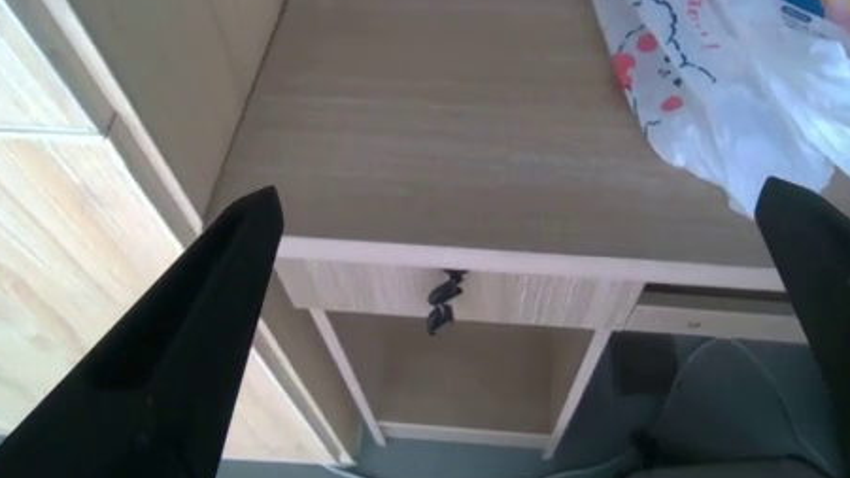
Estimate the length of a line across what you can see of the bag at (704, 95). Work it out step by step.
Real size ≈ 11.7 cm
Edge pixels: (658, 152), (779, 4)
Size in pixels = √((779 − 658)² + (152 − 4)²) = 191 px
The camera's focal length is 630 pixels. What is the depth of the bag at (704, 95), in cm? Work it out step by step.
Depth = focal length × real size / size in pixels = 630 × 11.7 / 191 = 38.6 cm
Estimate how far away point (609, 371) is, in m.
1.095
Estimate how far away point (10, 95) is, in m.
0.308
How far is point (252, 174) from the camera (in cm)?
45.1
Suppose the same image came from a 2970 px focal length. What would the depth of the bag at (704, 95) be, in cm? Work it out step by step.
Depth = focal length × real size / size in pixels = 2970 × 11.7 / 191 = 181.9 cm
